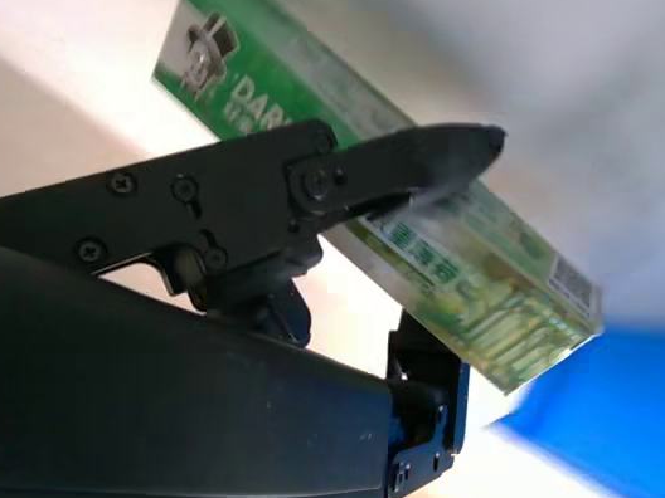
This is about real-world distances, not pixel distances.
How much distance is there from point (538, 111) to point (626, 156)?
1.15 inches

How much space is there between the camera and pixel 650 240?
6.44 inches

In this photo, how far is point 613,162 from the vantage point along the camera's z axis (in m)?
0.147

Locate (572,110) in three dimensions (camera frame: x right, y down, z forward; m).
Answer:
(0.070, -0.041, 0.141)

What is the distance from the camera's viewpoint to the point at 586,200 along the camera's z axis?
0.541ft

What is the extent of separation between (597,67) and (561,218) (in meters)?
0.064

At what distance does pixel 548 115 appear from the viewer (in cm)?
14.7

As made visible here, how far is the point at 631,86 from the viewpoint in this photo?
0.127 metres

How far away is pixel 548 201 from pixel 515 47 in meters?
0.061

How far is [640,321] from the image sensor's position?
0.203 metres

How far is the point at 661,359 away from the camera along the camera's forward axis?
0.625ft

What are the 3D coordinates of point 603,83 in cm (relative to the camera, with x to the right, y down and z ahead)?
(7.4, -4.5, 13.0)

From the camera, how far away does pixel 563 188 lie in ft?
0.545

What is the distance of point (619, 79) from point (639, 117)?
0.013 metres

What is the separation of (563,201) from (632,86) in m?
0.052

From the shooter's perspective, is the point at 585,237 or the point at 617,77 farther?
the point at 585,237

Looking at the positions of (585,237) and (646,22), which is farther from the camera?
(585,237)

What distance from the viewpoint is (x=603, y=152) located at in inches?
5.75

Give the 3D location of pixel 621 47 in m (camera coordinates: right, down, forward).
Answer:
(0.073, -0.051, 0.120)

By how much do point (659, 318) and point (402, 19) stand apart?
0.512 ft
